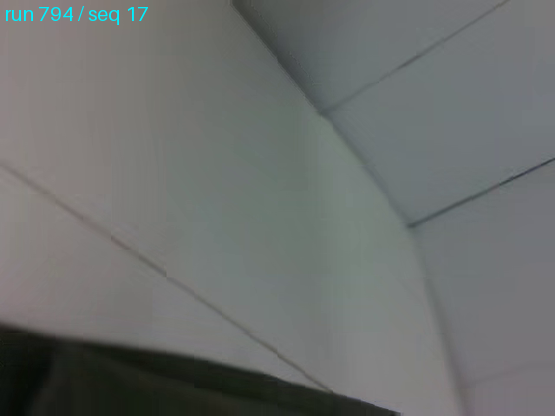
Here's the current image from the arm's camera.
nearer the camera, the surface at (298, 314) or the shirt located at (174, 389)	shirt located at (174, 389)
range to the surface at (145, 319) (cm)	32.9
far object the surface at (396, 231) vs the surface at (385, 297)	surface at (396, 231)
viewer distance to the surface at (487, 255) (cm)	104.8
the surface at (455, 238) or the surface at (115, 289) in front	surface at (115, 289)
